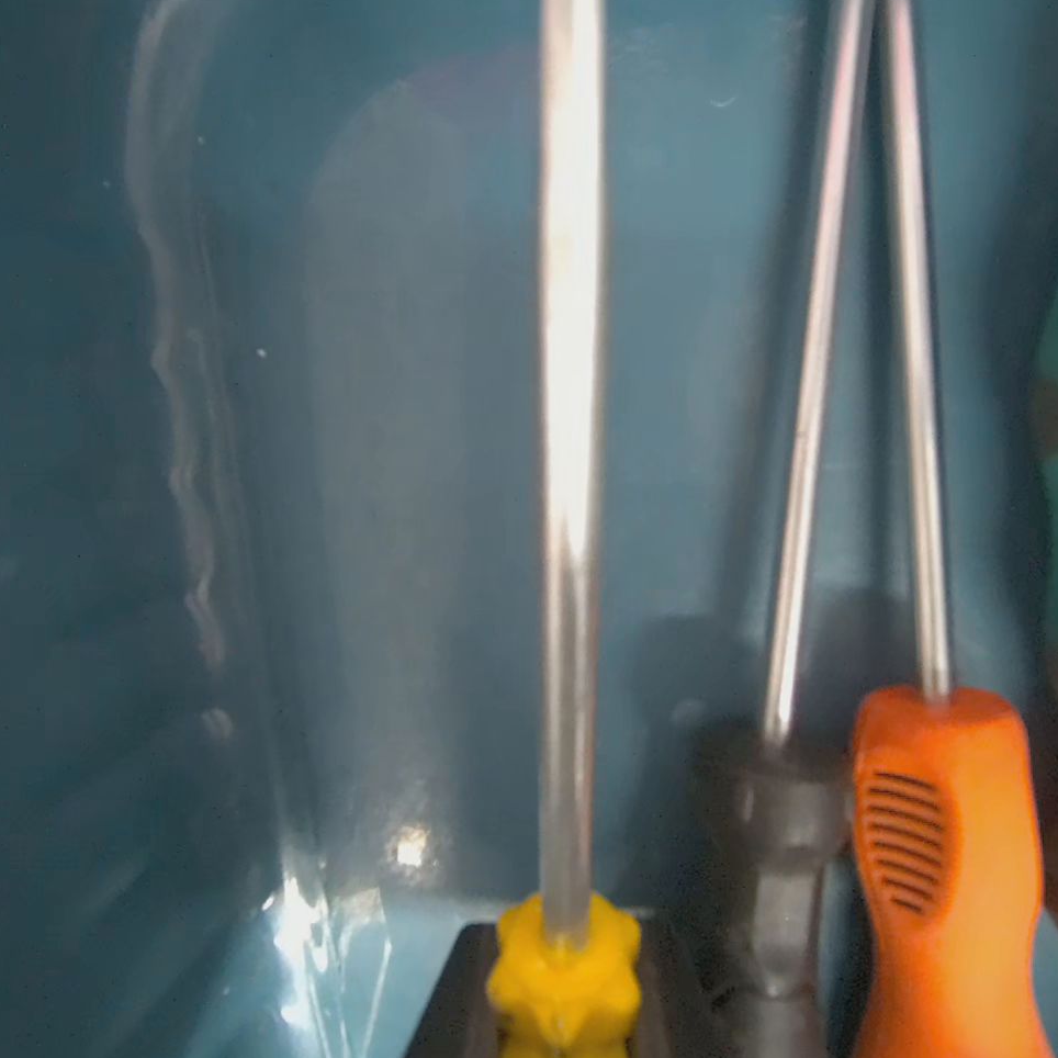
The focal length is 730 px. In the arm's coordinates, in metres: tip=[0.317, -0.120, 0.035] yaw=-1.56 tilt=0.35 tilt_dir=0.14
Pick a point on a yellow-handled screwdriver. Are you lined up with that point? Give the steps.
Yellow-handled screwdriver: at (566, 1003)
Spot straight below the gripper: (525, 934)
Offset right in the picture ≈ 0.005 m
Offset up in the picture ≈ 0.009 m, after correcting for the viewing angle (in raw pixels, the point is below the landing spot)
Picture right, in the arm's axes = (cos(yaw), sin(yaw)) = (cos(-1.56), sin(-1.56)) = (0.011, -1.000)
Picture up, in the arm's axes = (-sin(yaw), cos(yaw)) = (1.000, 0.011)
Move = offset right × picture right + offset up × picture up = 0.005 × (0.011, -1.000) + 0.009 × (1.000, 0.011) = (0.009, -0.005) m
Goal = tip + move = (0.317, -0.120) + (0.009, -0.005) = (0.326, -0.125) m
Length of the move = √(0.009² + (-0.005)²) = 0.010 m
Lined up (within 0.02 m)? 0.010 < 0.02, so yes
